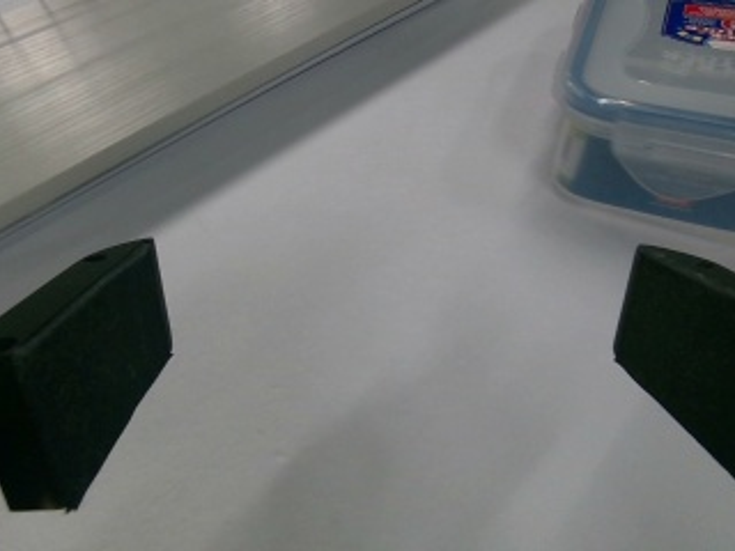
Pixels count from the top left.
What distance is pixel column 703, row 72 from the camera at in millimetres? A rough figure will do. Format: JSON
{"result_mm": 171}
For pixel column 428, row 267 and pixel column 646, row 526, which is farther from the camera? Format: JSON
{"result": "pixel column 428, row 267"}
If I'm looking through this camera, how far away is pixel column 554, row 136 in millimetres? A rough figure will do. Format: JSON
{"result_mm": 234}
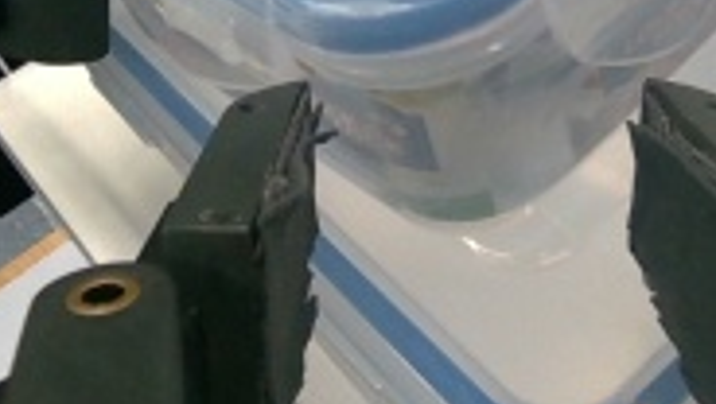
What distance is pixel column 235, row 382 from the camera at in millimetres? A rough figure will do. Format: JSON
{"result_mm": 75}
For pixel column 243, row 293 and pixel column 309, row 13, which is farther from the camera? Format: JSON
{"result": "pixel column 309, row 13"}
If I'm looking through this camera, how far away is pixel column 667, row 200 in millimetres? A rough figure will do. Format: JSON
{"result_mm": 88}
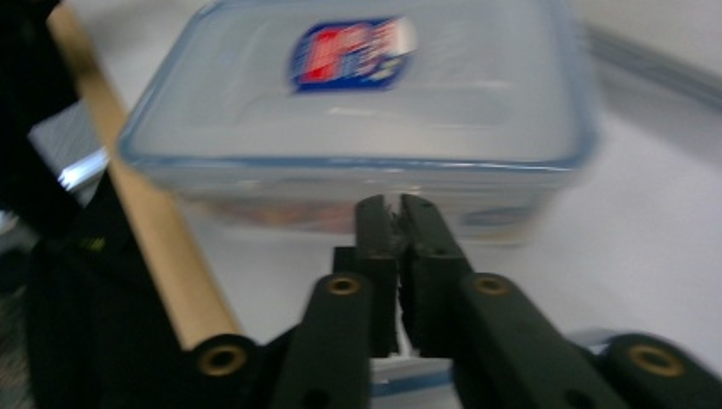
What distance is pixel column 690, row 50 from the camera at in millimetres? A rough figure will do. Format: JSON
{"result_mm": 230}
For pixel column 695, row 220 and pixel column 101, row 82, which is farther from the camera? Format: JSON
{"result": "pixel column 101, row 82"}
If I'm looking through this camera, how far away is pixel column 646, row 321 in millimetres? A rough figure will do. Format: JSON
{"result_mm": 158}
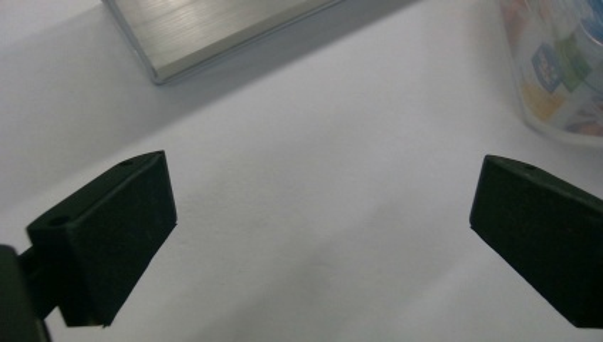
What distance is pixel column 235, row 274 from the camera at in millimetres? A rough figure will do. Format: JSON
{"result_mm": 151}
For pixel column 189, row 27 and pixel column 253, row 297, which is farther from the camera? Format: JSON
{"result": "pixel column 189, row 27"}
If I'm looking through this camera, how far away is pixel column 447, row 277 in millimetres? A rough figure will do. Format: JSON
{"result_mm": 143}
